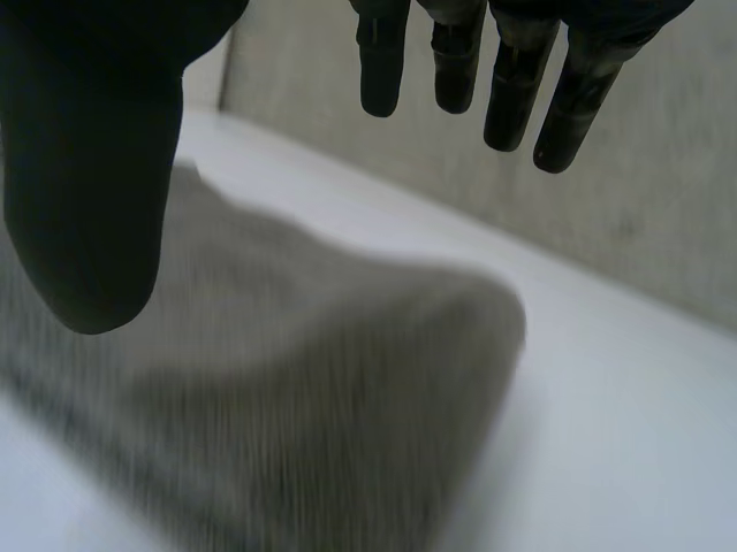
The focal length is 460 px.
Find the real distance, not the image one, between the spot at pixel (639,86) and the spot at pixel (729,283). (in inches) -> approx. 10.1 inches
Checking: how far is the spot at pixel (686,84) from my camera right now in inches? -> approx. 20.3 inches
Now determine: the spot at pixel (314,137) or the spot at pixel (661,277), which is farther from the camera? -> the spot at pixel (314,137)
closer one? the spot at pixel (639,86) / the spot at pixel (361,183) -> the spot at pixel (639,86)
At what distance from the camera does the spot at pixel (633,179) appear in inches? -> approx. 22.1 inches
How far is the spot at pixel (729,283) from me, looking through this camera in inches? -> approx. 20.7 inches
